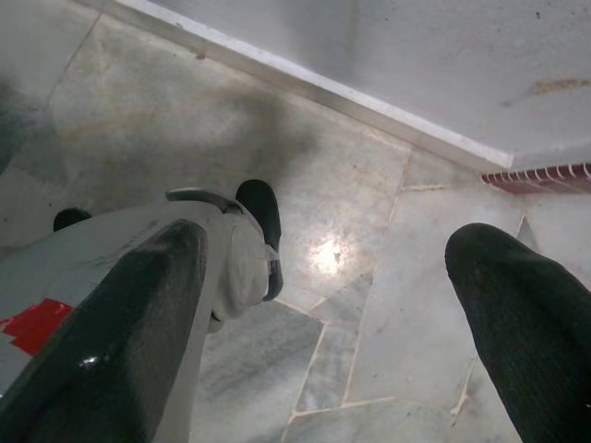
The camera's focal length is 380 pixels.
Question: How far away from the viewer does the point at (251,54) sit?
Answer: In camera coordinates, the point at (251,54) has a depth of 21 in.

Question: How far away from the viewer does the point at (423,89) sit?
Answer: In camera coordinates, the point at (423,89) has a depth of 16 in.

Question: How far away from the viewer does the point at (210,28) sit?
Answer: In camera coordinates, the point at (210,28) has a depth of 20 in.

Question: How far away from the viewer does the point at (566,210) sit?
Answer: In camera coordinates, the point at (566,210) has a depth of 24 in.

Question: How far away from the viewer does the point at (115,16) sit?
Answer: In camera coordinates, the point at (115,16) has a depth of 24 in.

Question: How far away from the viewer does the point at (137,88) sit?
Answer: In camera coordinates, the point at (137,88) has a depth of 24 in.

